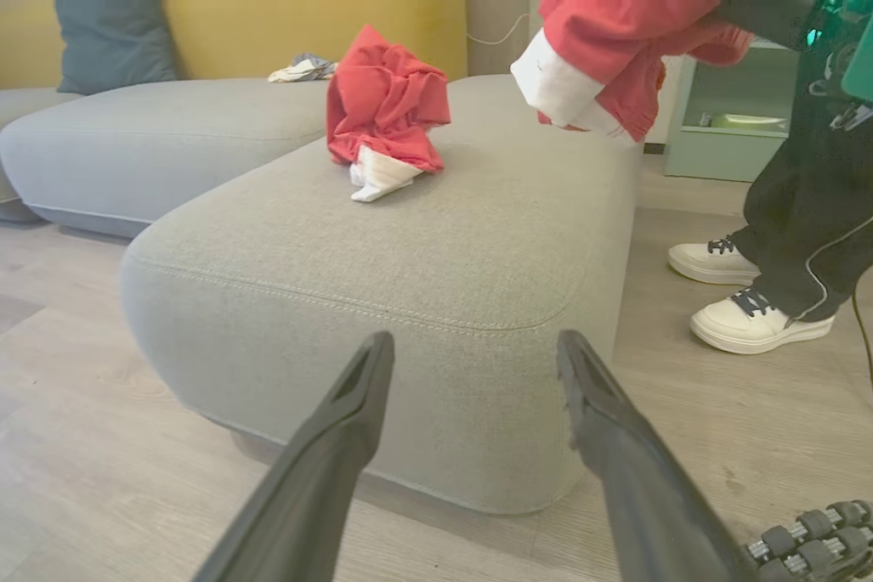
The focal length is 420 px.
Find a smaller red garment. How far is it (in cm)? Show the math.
Location: (385, 90)
Opposite edges: (328, 91), (447, 103)
Size in pixels = sqrt((447 - 328)^2 + (103 - 91)^2) = 120 px
Actual size: about 13.0 cm
Depth = focal length * actual size / size in pixels = 420 * 13.0 / 120 = 45.5 cm
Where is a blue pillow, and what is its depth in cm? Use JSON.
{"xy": [117, 56], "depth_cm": 128.1}
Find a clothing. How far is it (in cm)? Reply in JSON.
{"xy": [824, 188], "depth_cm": 60.6}
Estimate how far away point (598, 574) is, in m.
0.472
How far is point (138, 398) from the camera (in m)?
0.712
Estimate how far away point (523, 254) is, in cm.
37.5
